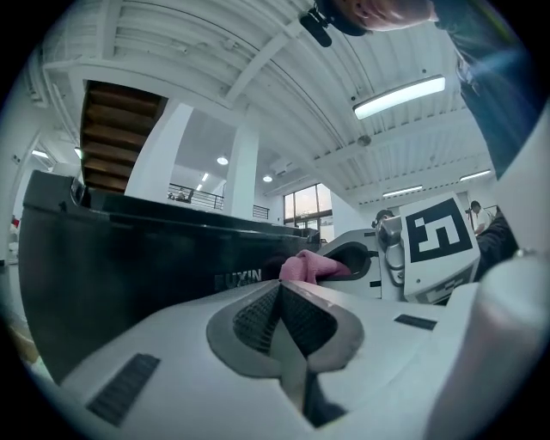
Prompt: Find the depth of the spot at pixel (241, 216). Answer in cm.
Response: Estimated at 112.2 cm.

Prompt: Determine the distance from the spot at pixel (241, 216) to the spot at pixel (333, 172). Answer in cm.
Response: Around 268.5 cm, point to point.

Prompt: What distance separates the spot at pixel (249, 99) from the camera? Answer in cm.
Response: About 131.8 cm.

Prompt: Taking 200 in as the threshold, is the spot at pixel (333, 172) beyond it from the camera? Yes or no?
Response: no

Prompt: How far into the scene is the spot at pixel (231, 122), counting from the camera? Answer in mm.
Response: Depth: 1410 mm.

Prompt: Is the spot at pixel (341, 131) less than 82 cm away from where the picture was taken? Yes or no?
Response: no

